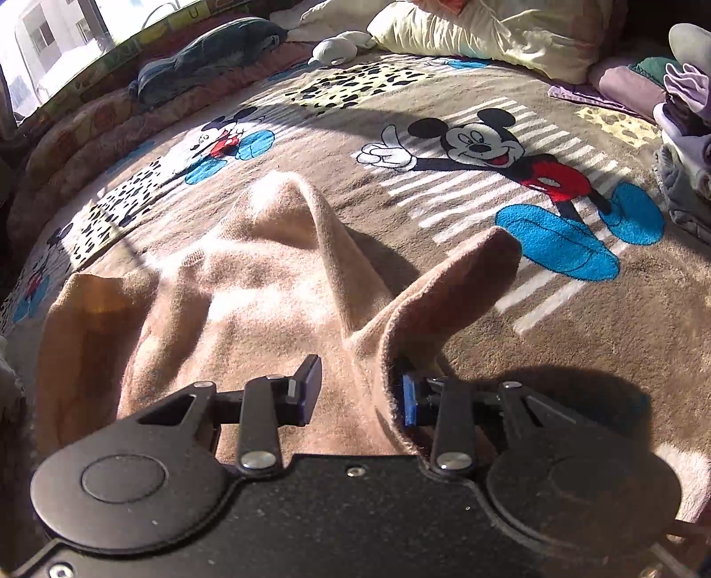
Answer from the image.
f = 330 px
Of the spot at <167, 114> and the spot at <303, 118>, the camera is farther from the spot at <167, 114>.
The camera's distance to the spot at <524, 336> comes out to 22.1 centimetres.
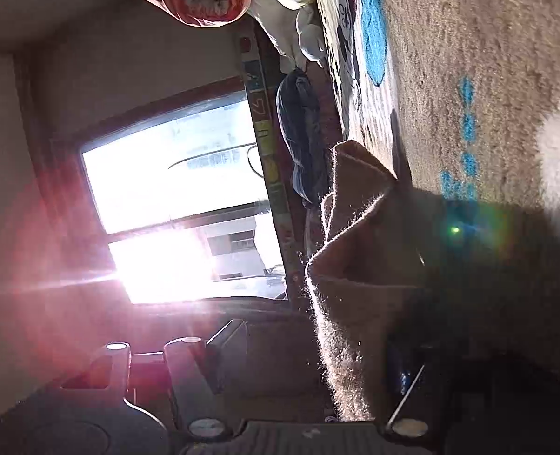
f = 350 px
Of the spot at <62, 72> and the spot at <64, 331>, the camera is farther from the spot at <64, 331>.
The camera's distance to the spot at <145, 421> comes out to 5.5 centimetres.
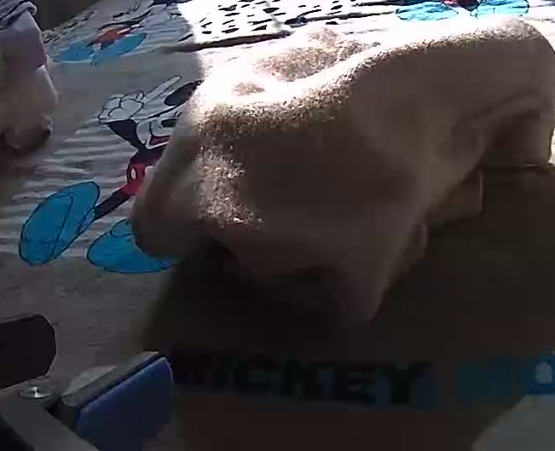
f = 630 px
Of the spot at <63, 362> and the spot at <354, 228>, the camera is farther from the spot at <63, 362>.
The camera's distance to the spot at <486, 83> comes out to 39.8 centimetres.
